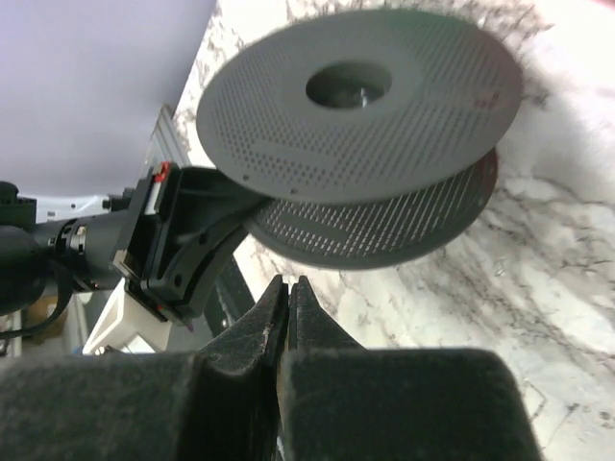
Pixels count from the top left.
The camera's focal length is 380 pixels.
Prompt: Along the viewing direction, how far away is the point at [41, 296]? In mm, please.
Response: 245

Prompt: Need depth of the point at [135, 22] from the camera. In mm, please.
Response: 638

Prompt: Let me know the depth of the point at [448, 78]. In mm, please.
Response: 217

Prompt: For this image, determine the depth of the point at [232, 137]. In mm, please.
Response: 219

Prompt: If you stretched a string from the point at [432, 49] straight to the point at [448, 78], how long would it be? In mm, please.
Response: 31

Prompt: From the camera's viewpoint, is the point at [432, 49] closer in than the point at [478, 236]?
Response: Yes

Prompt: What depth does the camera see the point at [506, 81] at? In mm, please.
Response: 207

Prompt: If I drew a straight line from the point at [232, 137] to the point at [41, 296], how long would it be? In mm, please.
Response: 165

